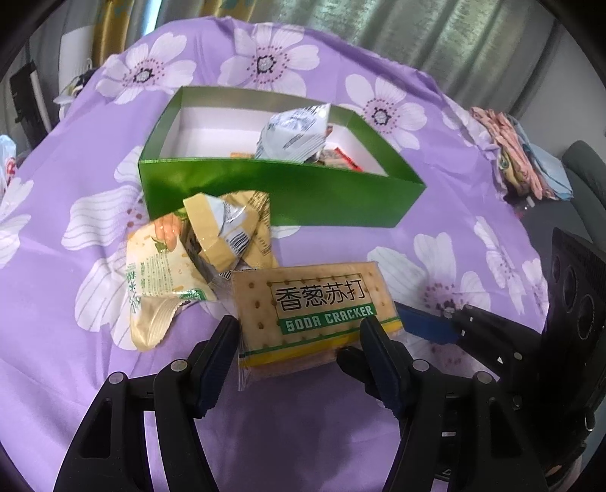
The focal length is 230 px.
**How wide is the soda cracker pack located at <317, 307>, so I know how far to open the claw?**
approximately 5.6cm

**Can you see whether the green box located at <280, 197> or the silver packet located at <295, 133> is farther from the camera?**
the green box

**Guess how far the soda cracker pack located at <317, 307> is from the lens.**
approximately 12.4cm

**How far apart are the silver packet located at <295, 133> and the soda cracker pack located at <317, 307> in real space, point to point?**
approximately 12.2cm

